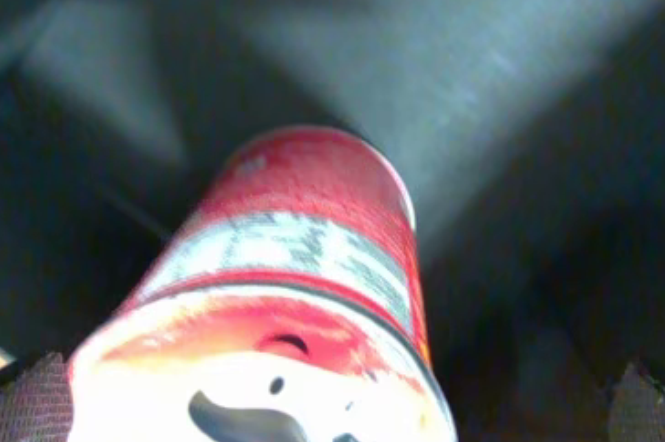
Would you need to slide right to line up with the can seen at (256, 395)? no
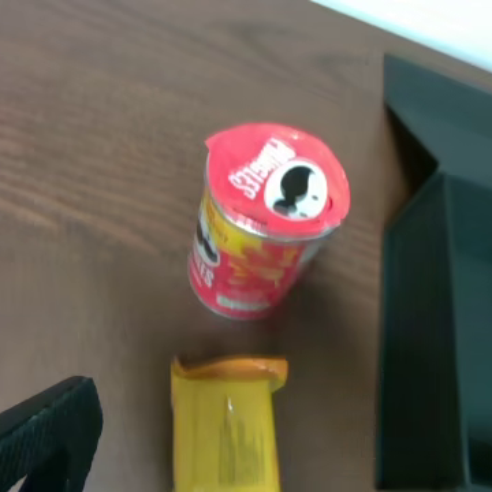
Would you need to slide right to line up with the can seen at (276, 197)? no
